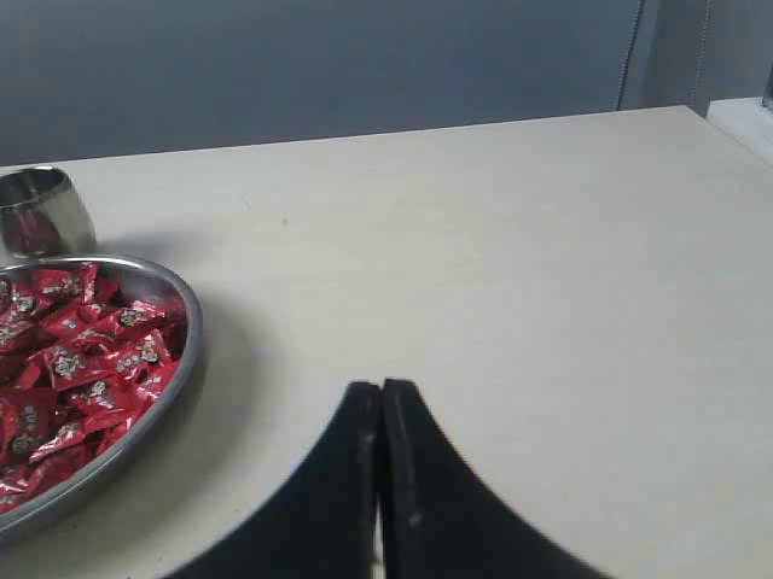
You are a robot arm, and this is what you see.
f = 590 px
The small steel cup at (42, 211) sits 40.2 cm from the gripper's fingertips.
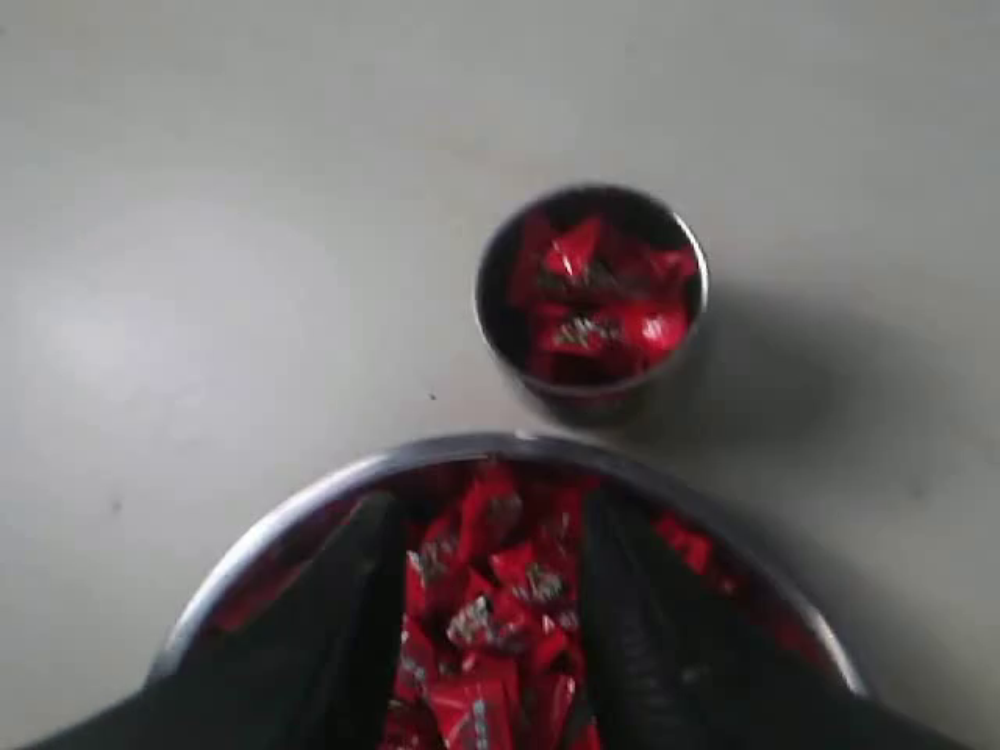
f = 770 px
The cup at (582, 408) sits 10.9 cm from the gripper's fingertips.
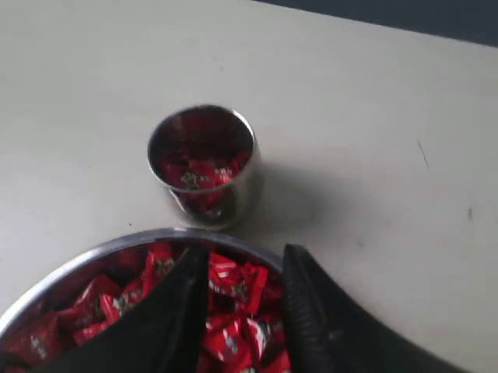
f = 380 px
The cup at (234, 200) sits 12.1 cm from the gripper's fingertips.
